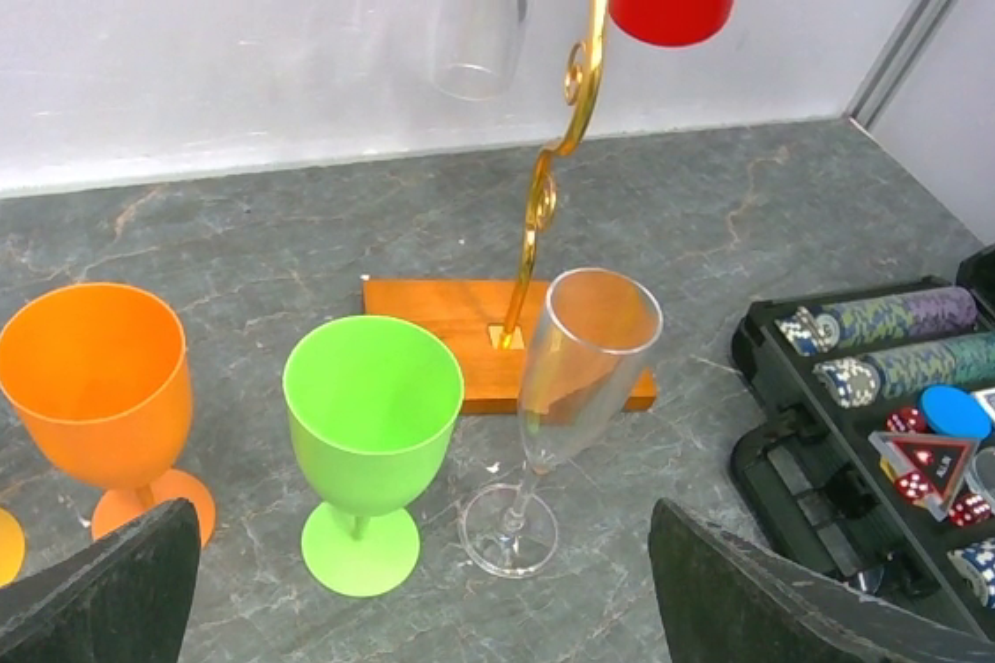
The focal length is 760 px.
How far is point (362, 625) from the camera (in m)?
0.458
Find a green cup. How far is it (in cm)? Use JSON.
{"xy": [373, 378], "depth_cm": 40.4}
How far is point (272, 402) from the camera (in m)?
0.544
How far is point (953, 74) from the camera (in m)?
0.814
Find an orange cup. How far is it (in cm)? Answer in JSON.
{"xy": [92, 344], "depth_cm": 38.7}
